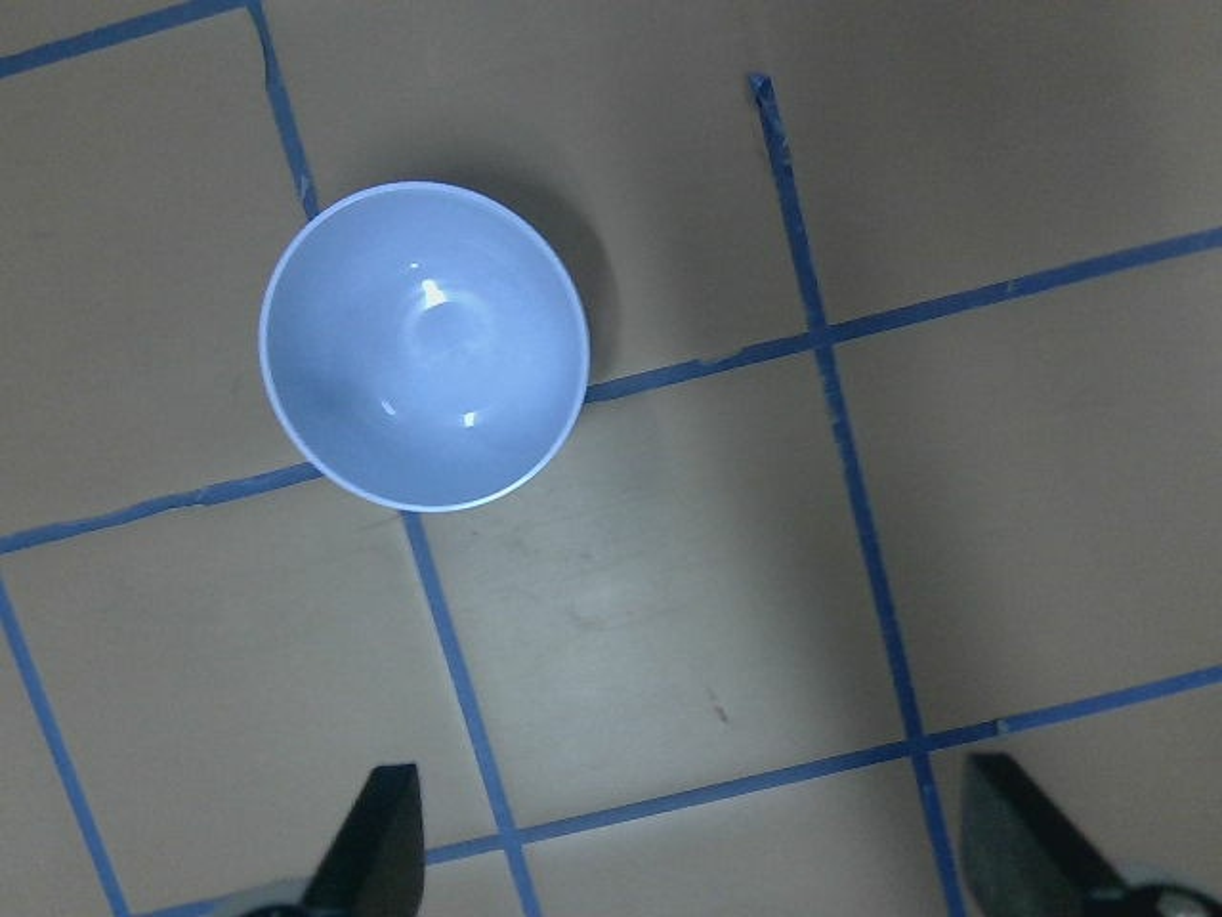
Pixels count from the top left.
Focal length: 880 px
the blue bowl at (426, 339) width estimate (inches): 5.9
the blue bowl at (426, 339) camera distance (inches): 18.2
